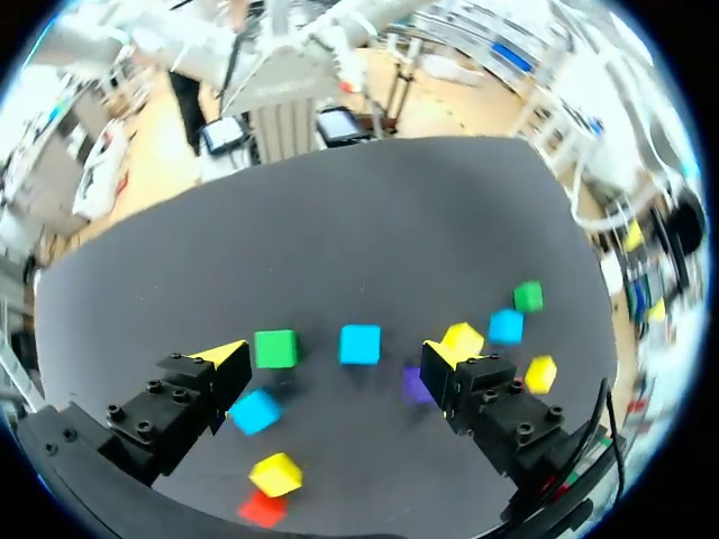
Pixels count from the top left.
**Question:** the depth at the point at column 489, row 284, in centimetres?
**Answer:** About 25.0 centimetres

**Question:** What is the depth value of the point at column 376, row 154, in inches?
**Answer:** About 11.8 inches

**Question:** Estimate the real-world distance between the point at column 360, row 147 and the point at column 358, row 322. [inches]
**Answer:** About 9.1 inches

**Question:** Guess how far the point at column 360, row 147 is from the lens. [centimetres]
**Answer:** About 30.1 centimetres

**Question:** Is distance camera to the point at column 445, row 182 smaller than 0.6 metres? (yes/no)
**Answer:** Yes

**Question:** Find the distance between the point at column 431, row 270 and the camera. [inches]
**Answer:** About 9.7 inches

